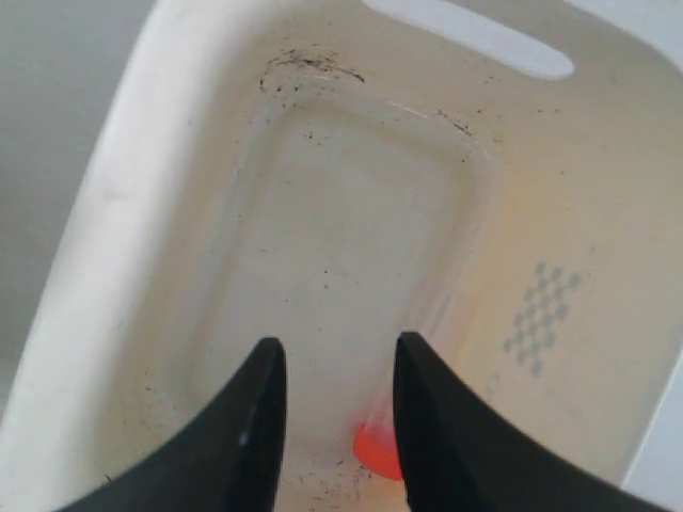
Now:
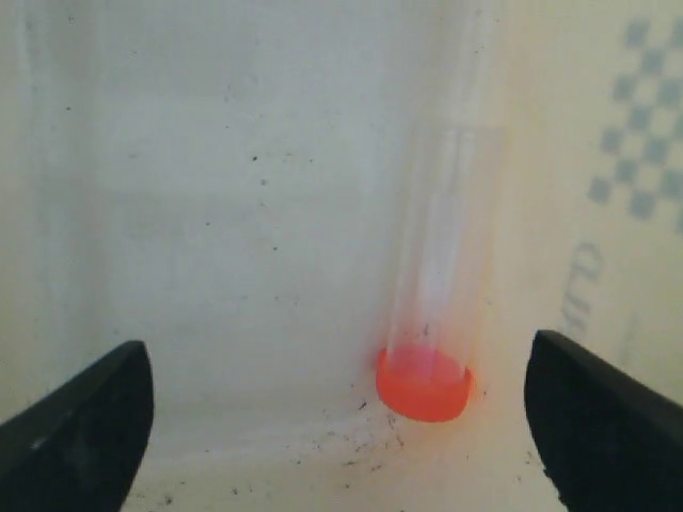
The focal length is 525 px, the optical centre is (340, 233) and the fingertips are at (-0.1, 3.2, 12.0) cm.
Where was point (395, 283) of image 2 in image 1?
[383, 378]
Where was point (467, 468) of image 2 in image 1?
out of view
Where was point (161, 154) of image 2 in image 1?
[277, 254]
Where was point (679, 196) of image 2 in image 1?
[536, 355]
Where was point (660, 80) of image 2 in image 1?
[543, 294]
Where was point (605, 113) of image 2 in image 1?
[519, 305]
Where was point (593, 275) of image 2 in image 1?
[493, 394]
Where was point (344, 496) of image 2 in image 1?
out of view
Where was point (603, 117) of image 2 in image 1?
[517, 307]
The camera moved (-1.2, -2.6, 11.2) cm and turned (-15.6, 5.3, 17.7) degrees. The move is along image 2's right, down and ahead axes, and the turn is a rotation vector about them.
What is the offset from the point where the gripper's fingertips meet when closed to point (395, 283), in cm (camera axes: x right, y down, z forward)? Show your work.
Match in image 1: (383, 378)
Lens distortion: small
Without the rotation = (383, 378) rotated by (15.6, -5.3, -17.7) degrees = (353, 222)
Shift in y = 222 - 283 = -61 px
Pixels from centre = 222 - 233 = -11 px
Depth = (focal length × move down - pixels from centre × move ahead) / shift = (525 × (-2.6) - (-11) × 11.2) / (-61) = (-1365 - (-123.2)) / (-61) = -1241.8 / (-61) = 20.4 cm
Right of the camera = (x - centre x) × depth / focal length = (395 - 340) × 20.4 / 525 = 2.1 cm
Down from the camera = (y - centre y) × depth / focal length = (283 - 233) × 20.4 / 525 = 1.9 cm
From the fingertips = (right, down, depth) - fingertips = (2.1, 1.9, 20.4) - (-0.1, 3.2, 12.0) = (2.2, -1.3, 8.4) cm
Between the fingers? no
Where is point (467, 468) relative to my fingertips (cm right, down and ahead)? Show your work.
Match in image 1: out of view, so can't triangulate
Depth by eye ≈ 19.3 cm
Right of the camera = (x - centre x) × depth / focal length = (467 - 340) × 19.3 / 525 = 4.7 cm
Down from the camera = (y - centre y) × depth / focal length = (468 - 233) × 19.3 / 525 = 8.6 cm
From the fingertips = (right, down, depth) - fingertips = (4.7, 8.6, 19.3) - (-0.1, 3.2, 12.0) = (4.8, 5.4, 7.3) cm
Between the fingers? no
